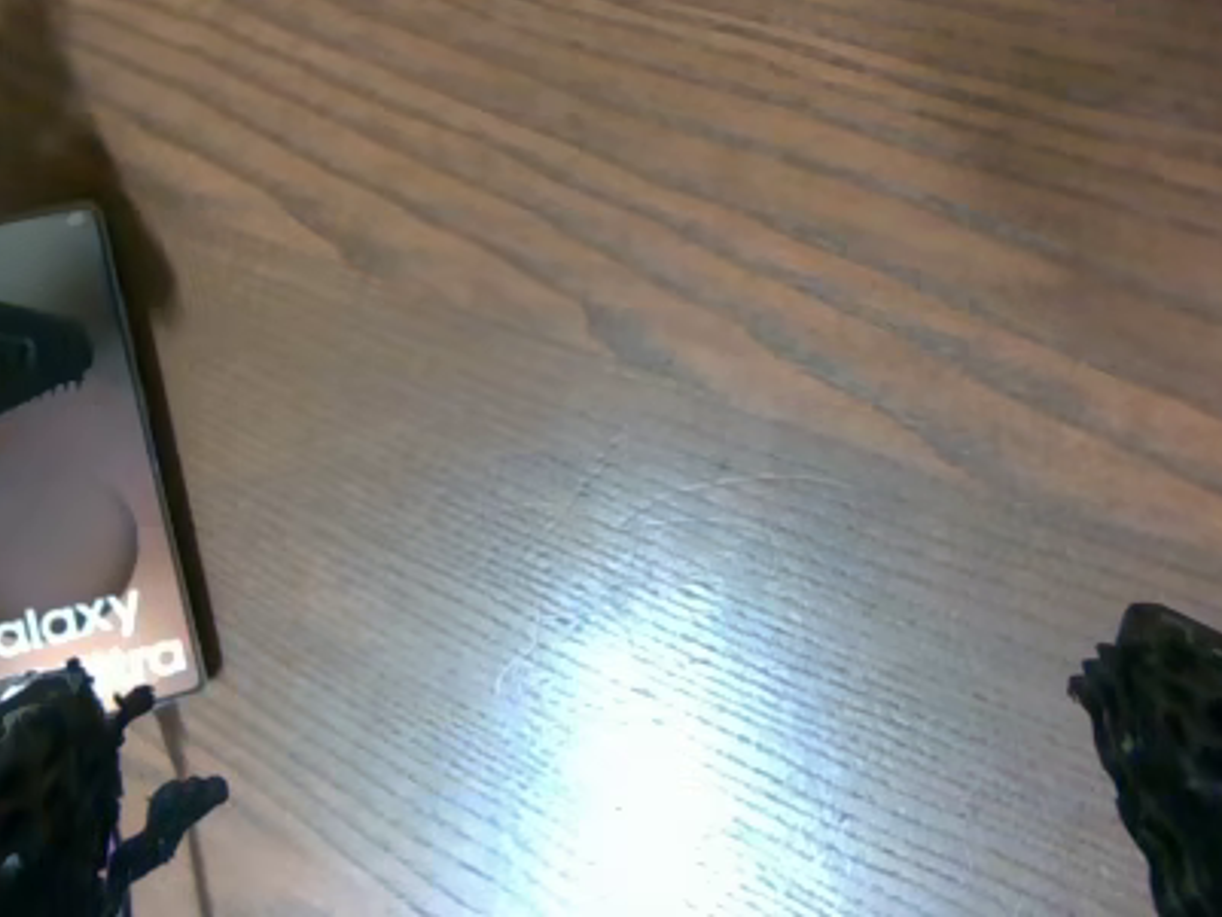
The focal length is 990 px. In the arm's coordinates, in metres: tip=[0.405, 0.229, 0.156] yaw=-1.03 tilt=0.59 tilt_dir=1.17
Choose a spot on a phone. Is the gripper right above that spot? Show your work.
Phone: at (35, 495)
Where the gripper would land: (811, 529)
Gap right in the picture: about -0.249 m
Gap up in the picture: about -0.001 m
Picture right, in the arm's axes = (cos(yaw), sin(yaw)) = (cos(-1.03), sin(-1.03)) = (0.515, -0.857)
Picture up, in the arm's axes = (-sin(yaw), cos(yaw)) = (0.857, 0.515)
Move = gap right * picture right + gap up * picture up = -0.249 * (0.515, -0.857) + (-0.001) * (0.857, 0.515) = (-0.129, 0.213) m
New position = tip + move = (0.405, 0.229) + (-0.129, 0.213) = (0.276, 0.442) m
Distance to move = sqrt((-0.129)^2 + 0.213^2) = 0.249 m
Lined up (within 0.02 m)? 0.249 >= 0.02, so no
